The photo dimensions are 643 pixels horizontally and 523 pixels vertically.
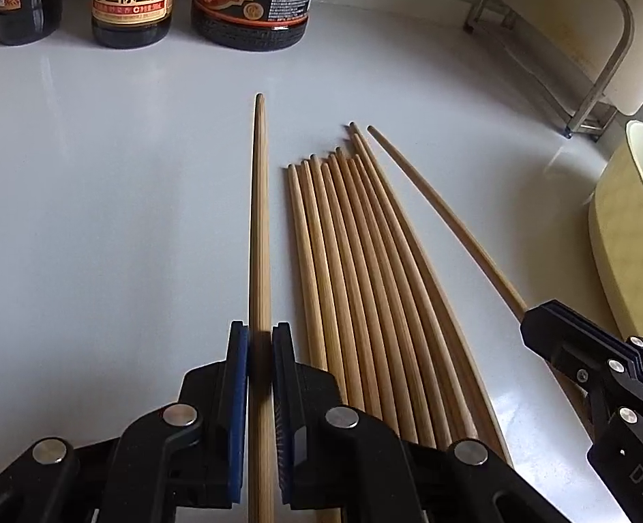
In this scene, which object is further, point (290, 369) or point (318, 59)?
point (318, 59)

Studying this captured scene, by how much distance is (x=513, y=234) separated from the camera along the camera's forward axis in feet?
0.859

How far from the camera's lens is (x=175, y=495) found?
6.3 cm

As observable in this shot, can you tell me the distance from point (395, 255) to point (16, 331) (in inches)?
7.20

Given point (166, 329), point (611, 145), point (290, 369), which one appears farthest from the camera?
point (611, 145)

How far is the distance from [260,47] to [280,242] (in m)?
0.185

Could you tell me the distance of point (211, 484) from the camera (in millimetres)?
64

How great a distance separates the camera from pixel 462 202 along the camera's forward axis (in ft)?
0.863

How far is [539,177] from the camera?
1.034 feet

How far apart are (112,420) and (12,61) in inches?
10.86

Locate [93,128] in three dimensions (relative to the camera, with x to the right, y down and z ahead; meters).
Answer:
(-0.132, -0.078, 0.210)

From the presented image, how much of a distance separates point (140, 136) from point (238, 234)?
8.8cm

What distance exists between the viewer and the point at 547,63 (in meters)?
0.435

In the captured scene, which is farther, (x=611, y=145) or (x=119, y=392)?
(x=611, y=145)

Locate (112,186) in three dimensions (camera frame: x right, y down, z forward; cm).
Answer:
(-10.6, -3.8, 19.3)

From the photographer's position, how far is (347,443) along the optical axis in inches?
2.91

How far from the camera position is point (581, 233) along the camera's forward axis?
293 mm

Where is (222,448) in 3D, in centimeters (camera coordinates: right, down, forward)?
(-1.7, 3.5, 7.1)

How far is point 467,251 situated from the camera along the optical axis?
0.784ft

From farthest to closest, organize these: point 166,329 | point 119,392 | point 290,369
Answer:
point 166,329
point 119,392
point 290,369

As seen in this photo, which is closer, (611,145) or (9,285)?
(9,285)

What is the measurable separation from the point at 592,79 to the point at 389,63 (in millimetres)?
225

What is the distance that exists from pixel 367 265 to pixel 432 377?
0.209ft
